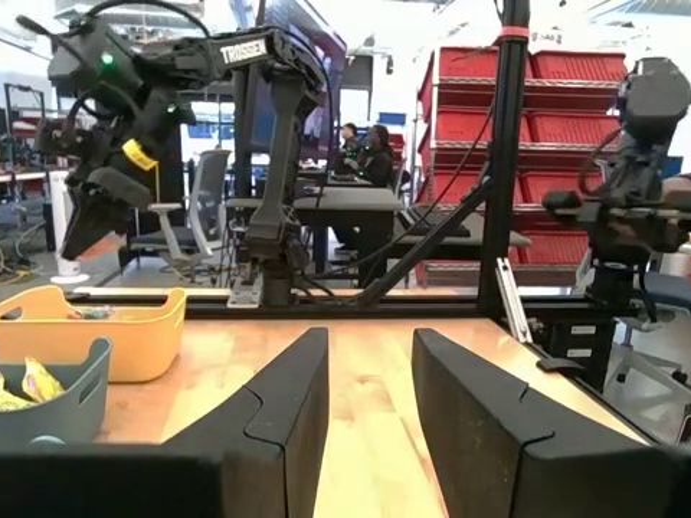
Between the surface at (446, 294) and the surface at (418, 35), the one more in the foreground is the surface at (446, 294).
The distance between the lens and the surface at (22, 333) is 49 centimetres.
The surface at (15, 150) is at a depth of 439 centimetres.
